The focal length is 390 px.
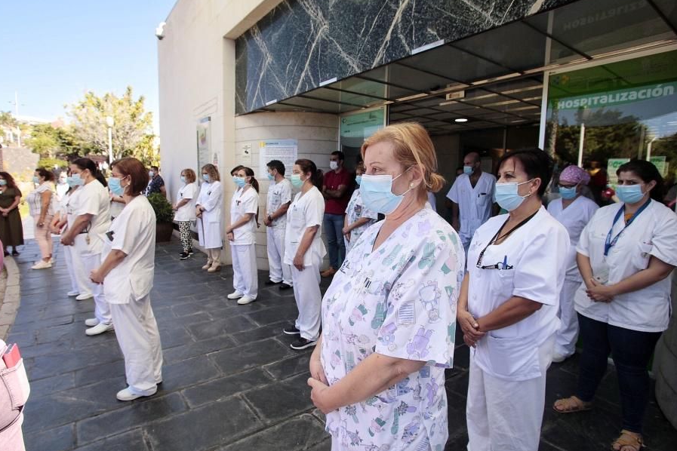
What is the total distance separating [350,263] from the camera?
1.43 meters

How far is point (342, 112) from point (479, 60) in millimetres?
3438

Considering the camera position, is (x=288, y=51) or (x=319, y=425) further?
(x=288, y=51)

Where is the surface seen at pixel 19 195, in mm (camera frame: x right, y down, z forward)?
(-6482, -603, 7788)

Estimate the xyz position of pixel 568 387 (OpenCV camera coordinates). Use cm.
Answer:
(192, 135, 325)

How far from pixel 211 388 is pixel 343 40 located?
152 inches

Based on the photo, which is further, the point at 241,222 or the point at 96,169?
the point at 241,222

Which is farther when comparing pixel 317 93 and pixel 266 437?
pixel 317 93

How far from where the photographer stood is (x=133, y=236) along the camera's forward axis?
2.87 meters

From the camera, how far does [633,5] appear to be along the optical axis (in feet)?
8.69

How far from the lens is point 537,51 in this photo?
3.61 meters

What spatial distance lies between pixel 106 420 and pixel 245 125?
18.0 feet

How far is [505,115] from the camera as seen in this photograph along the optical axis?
7.37 meters

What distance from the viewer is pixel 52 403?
292 centimetres

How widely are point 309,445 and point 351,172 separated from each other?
4626mm

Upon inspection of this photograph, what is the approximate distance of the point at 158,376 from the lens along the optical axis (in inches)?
123

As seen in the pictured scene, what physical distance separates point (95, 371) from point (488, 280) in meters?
3.42

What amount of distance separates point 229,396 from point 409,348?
7.80 ft

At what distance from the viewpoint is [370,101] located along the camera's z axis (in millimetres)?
6019

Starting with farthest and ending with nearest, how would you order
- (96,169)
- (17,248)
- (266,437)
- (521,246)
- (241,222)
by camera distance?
(17,248) → (241,222) → (96,169) → (266,437) → (521,246)

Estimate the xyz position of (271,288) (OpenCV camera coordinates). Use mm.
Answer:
(-1060, 995, 6090)

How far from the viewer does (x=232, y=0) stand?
268 inches

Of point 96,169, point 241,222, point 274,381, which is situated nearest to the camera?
point 274,381
